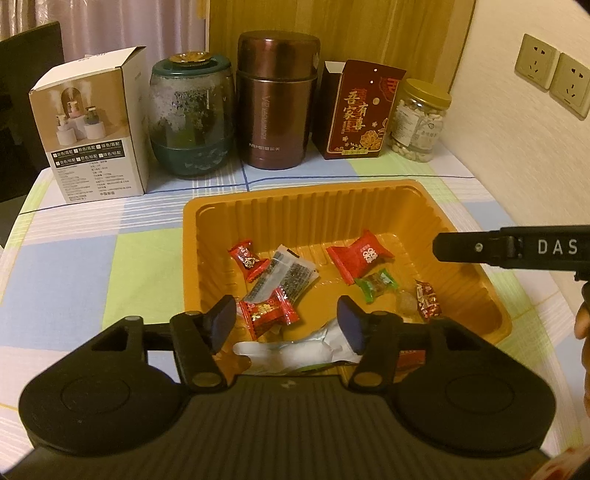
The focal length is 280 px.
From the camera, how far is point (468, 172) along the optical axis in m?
0.474

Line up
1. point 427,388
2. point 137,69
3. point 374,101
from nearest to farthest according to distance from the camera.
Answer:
point 427,388 → point 137,69 → point 374,101

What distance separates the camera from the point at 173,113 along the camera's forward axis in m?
0.290

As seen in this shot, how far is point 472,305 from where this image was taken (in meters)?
0.223

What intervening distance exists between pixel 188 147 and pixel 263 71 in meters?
0.136

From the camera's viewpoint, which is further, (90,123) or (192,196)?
(192,196)

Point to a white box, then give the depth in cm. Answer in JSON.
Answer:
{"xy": [92, 126], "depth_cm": 24.1}

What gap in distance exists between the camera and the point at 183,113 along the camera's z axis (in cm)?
29.3

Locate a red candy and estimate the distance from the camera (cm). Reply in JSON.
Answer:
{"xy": [267, 312], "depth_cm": 21.6}

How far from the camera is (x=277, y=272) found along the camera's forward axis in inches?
9.98

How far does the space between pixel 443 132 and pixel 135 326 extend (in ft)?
2.215

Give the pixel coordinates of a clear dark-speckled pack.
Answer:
(282, 275)

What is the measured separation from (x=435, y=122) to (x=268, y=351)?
0.445m

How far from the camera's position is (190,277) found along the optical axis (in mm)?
196

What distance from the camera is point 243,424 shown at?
0.046 meters

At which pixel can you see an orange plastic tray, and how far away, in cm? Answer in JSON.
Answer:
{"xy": [306, 196], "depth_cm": 27.3}

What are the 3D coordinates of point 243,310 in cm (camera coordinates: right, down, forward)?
(-3.8, 6.6, 22.9)

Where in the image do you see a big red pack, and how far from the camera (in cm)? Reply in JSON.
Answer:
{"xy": [360, 255], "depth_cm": 27.7}

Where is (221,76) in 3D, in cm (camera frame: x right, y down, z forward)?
(-8.2, -19.2, 29.1)

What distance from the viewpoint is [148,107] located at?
0.293 meters

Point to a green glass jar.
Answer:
[192,115]

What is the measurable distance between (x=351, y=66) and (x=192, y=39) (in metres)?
0.958

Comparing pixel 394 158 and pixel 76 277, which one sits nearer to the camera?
pixel 76 277
